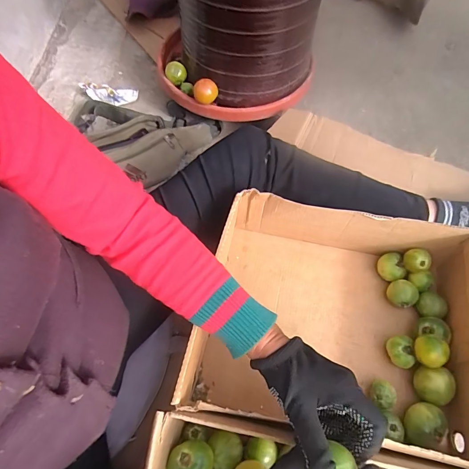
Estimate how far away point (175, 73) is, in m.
0.693
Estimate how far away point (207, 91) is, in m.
0.649
